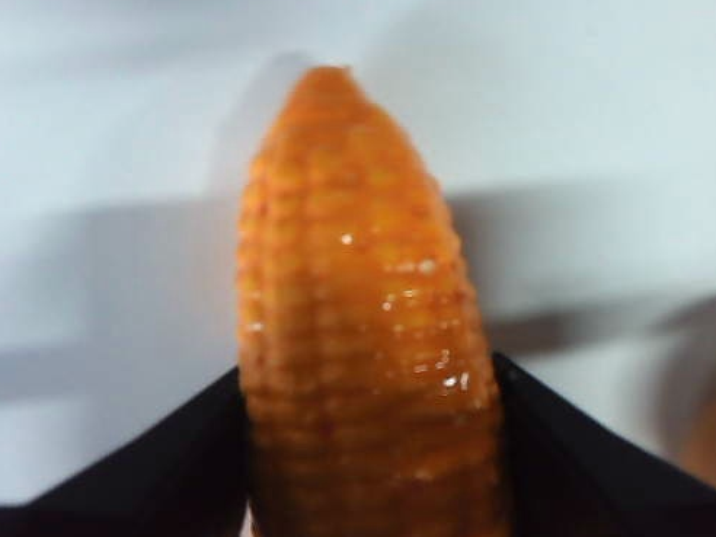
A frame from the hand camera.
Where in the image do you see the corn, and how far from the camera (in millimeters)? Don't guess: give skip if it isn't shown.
<358, 329>, 98 mm
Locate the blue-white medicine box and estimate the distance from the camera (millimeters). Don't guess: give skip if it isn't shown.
skip
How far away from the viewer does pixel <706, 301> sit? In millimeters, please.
approx. 159 mm
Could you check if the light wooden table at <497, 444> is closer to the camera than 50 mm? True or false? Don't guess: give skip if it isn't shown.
skip
